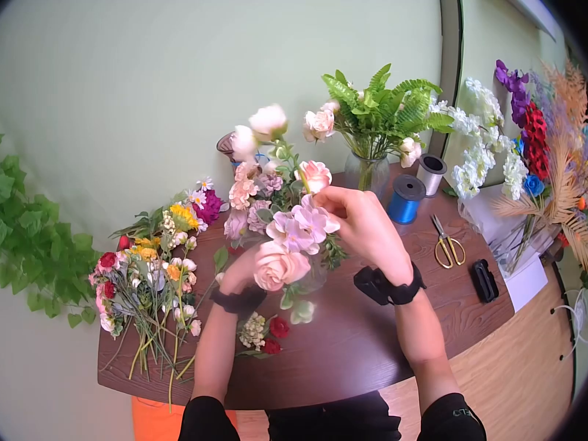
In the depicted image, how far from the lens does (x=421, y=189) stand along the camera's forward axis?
1.624ft

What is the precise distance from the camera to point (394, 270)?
0.817ft

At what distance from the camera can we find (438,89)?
275mm

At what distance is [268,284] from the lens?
0.744 ft

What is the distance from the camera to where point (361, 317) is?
417 millimetres

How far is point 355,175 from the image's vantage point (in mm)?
460

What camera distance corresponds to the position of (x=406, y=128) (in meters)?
0.349

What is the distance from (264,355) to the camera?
39.3 cm

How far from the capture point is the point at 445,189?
1.913ft

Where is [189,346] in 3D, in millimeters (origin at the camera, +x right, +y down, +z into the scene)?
(-238, 296, 428)

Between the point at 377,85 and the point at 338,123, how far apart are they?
110 mm

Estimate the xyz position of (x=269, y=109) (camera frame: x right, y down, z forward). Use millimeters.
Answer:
(-22, -107, 199)

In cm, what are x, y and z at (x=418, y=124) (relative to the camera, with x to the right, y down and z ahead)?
(22.1, -16.7, 32.5)

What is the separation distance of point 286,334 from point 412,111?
49.5cm
